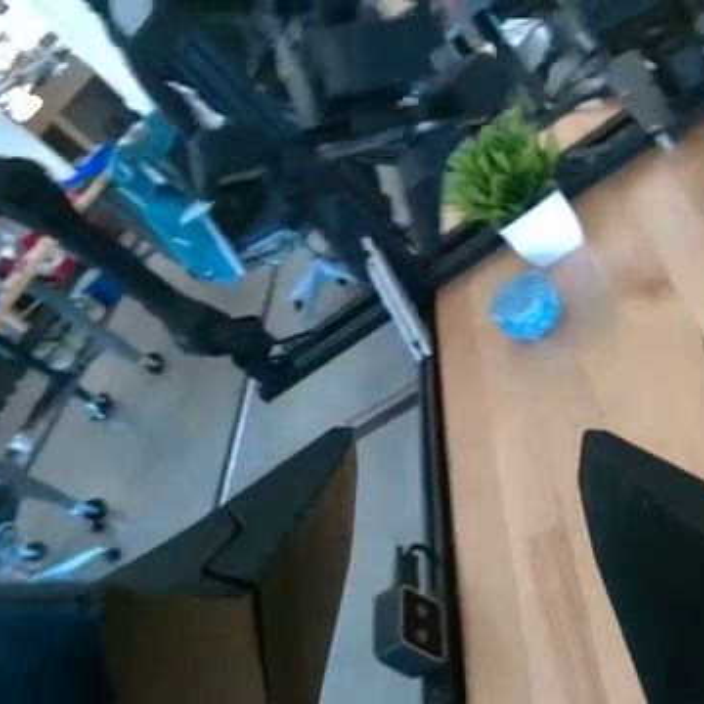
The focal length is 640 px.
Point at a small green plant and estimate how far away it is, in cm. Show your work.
Pixel: (503, 167)
Opposite edges: (455, 210), (545, 137)
Apparent size = sqrt((545 - 455)^2 + (210 - 137)^2) = 116 px
Real size: about 10.5 cm
Distance from the camera = focal length * real size / apparent size = 640 * 10.5 / 116 = 57.9 cm
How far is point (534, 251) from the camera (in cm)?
62.6
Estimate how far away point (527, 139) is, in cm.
58.1
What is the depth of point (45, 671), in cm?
3.5
